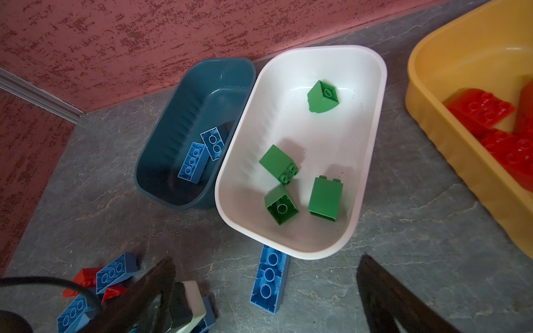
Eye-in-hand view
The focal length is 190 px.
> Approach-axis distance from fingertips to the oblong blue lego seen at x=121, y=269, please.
about 13.5cm
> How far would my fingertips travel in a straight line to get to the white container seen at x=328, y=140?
about 21.4cm
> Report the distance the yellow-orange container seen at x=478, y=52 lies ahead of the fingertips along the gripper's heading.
about 19.5cm
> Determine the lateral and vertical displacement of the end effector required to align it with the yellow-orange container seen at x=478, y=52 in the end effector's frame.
right 26.6cm, up 9.6cm
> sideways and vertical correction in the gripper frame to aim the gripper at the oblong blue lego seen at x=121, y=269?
left 22.4cm, down 19.2cm
